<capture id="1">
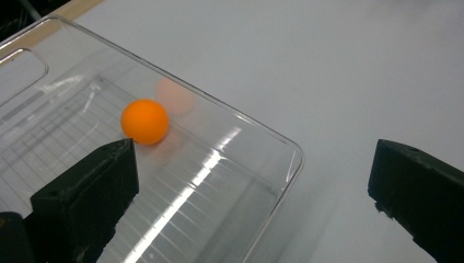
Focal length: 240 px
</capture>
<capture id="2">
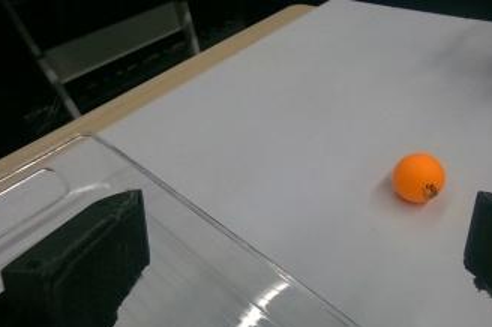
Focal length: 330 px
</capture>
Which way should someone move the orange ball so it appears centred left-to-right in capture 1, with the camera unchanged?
right

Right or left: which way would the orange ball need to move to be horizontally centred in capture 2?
left

